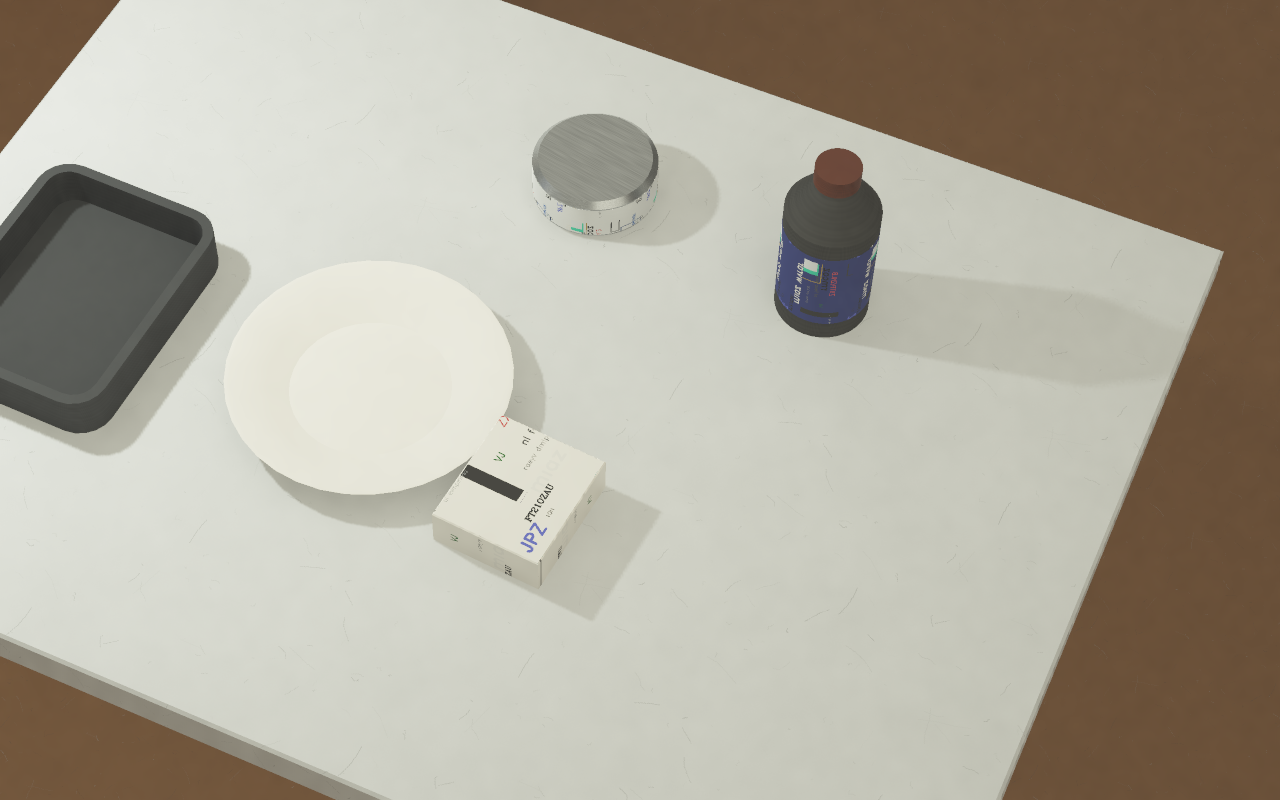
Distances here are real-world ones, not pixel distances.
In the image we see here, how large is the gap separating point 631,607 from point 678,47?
1633 millimetres

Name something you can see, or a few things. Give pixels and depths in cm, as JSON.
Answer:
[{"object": "tray", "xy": [92, 292], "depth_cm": 171.8}, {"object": "plate", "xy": [368, 377], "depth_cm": 168.2}]

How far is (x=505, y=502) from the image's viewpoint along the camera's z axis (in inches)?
62.96

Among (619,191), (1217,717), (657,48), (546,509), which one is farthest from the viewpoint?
(657,48)

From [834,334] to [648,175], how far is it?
0.17m

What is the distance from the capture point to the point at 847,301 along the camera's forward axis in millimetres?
1688

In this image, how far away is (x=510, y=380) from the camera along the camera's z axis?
166.5 centimetres

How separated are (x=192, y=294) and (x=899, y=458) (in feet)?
1.54

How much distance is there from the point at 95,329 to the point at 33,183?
0.11m

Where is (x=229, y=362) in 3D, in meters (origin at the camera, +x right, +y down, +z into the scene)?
(-0.261, -0.024, 1.668)

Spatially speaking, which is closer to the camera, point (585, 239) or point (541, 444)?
point (541, 444)

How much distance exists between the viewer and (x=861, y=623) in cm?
159.0

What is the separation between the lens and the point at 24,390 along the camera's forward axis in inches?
64.53

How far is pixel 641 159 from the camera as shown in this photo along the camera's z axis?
5.752ft

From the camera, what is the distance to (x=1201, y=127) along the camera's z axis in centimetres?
307.8

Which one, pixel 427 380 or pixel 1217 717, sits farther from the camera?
pixel 1217 717

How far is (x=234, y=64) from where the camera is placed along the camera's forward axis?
184.1 centimetres

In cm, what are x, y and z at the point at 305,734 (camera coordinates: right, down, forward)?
(-19.6, 19.6, 153.7)
